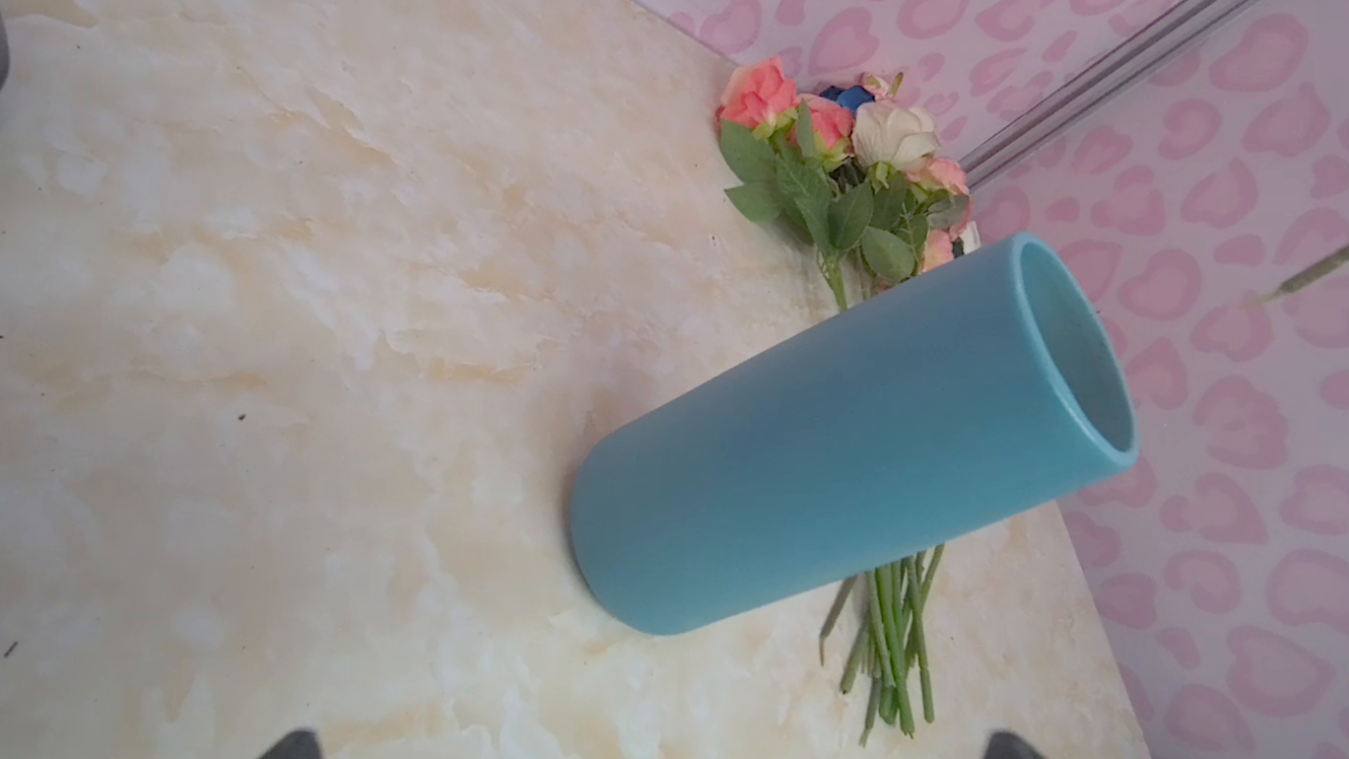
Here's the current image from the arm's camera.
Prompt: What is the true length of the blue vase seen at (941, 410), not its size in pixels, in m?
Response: Approx. 0.221 meters

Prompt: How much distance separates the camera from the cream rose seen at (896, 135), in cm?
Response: Approx. 58.7 centimeters

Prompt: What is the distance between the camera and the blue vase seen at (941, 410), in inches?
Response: Approx. 7.5 inches

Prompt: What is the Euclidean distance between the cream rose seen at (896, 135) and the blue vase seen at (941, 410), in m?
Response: Approx. 0.473 meters

